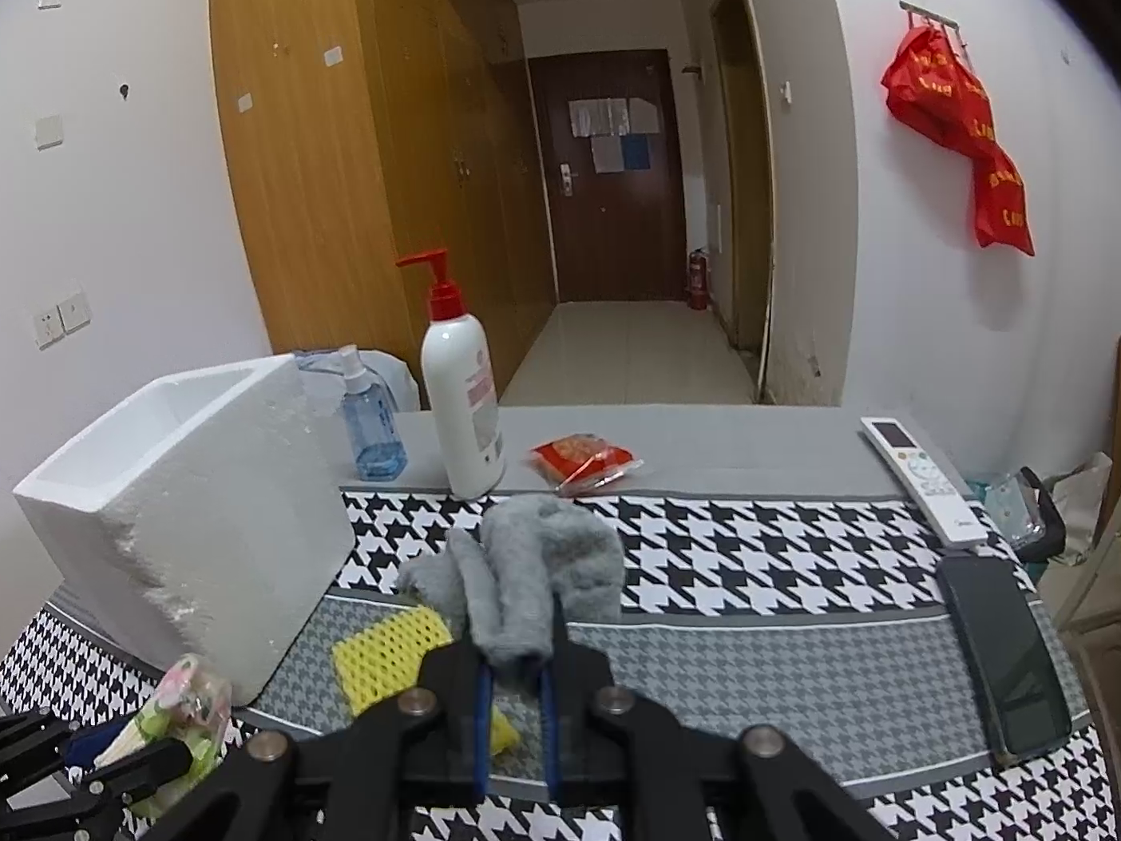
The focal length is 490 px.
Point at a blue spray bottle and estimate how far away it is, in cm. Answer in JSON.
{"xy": [367, 402], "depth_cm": 41.9}
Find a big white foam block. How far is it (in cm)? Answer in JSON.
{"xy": [194, 514], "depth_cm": 21.7}
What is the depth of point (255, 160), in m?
1.18
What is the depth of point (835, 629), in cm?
24.1
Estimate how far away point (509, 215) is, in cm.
242.8
